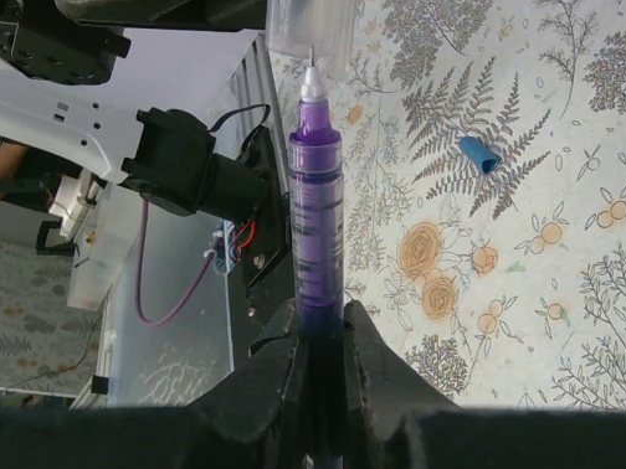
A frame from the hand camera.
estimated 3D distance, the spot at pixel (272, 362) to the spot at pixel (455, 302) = 25cm
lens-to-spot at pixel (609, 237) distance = 26cm
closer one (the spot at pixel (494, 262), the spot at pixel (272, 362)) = the spot at pixel (272, 362)
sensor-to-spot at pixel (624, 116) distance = 27cm
